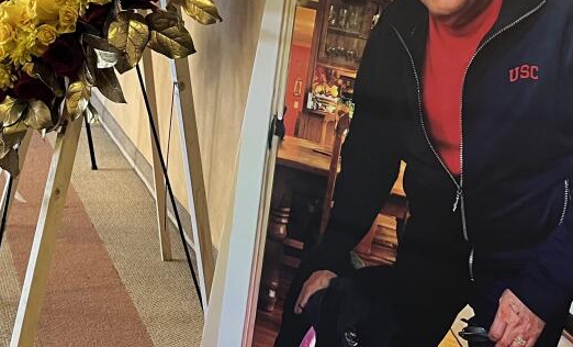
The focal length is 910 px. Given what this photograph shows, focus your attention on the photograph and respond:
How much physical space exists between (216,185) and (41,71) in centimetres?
151

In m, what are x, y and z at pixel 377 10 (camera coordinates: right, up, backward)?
(0.15, 0.28, -1.53)

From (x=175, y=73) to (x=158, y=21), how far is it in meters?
0.59

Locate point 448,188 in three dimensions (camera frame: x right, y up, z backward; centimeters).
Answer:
(26, -2, -149)

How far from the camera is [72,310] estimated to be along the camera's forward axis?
2808mm

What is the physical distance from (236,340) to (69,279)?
136cm

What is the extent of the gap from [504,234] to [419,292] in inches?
7.3

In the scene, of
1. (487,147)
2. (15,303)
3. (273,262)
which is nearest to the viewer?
(487,147)

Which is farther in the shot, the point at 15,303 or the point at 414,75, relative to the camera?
the point at 15,303

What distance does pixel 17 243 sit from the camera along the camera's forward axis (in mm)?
3248

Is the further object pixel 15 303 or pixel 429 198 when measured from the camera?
pixel 15 303

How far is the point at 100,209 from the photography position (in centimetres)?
360

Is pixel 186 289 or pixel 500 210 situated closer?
pixel 500 210

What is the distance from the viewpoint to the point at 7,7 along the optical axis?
5.39 ft

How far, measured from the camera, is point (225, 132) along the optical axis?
3.04 m

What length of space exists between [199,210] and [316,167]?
0.87 meters

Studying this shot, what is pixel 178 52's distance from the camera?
1.68 m

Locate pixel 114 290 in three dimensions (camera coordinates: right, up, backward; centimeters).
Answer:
(-55, -37, -296)

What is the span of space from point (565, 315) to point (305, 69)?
1.96 ft

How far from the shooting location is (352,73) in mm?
1577

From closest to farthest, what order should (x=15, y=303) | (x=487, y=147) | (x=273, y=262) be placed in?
(x=487, y=147), (x=273, y=262), (x=15, y=303)

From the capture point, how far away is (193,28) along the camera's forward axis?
11.0 ft

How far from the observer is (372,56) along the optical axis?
1.55 metres
